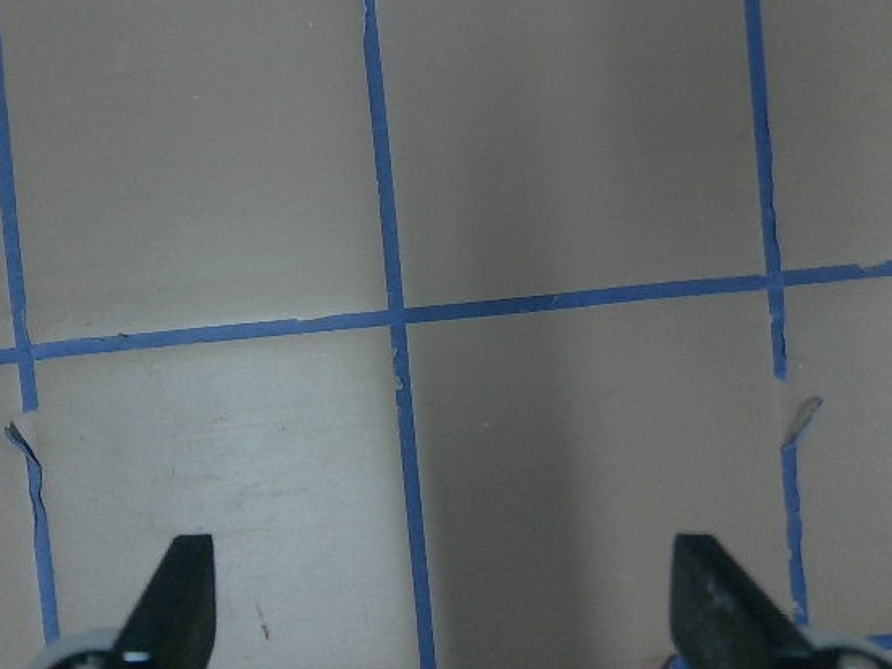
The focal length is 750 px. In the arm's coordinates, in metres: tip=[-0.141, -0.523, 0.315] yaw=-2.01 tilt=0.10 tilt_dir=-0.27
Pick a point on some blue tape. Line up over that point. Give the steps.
Blue tape: at (36, 474)
Spot straight below the gripper: (407, 369)
Gap right in the picture ~ -0.239 m
Gap up in the picture ~ -0.067 m
Picture right, in the arm's axes = (cos(yaw), sin(yaw)) = (cos(-2.01), sin(-2.01)) = (-0.425, -0.905)
Picture up, in the arm's axes = (-sin(yaw), cos(yaw)) = (0.905, -0.425)
Move = gap right * picture right + gap up * picture up = -0.239 * (-0.425, -0.905) + (-0.067) * (0.905, -0.425) = (0.041, 0.245) m
Target = tip + move = (-0.141, -0.523) + (0.041, 0.245) = (-0.100, -0.278) m
Length of the move = sqrt(0.041**2 + 0.245**2) = 0.248 m
Lined up to begin with (within 0.02 m)? 0.248 >= 0.02, so no
